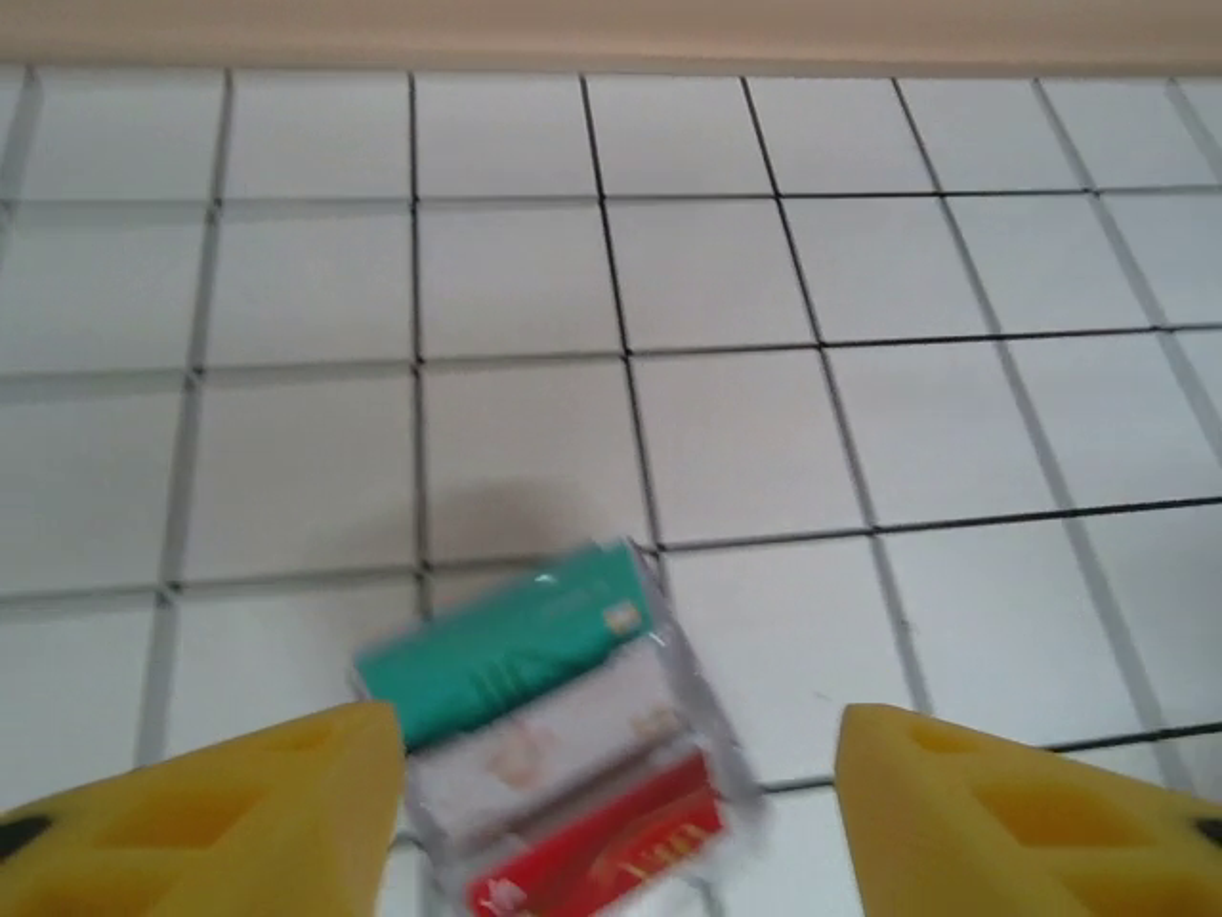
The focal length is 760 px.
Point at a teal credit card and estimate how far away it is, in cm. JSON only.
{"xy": [531, 635], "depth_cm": 24.7}
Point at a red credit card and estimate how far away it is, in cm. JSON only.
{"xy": [587, 864], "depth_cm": 23.5}
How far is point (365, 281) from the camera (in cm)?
36.9
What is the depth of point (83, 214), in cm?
37.0
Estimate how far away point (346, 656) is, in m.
0.29
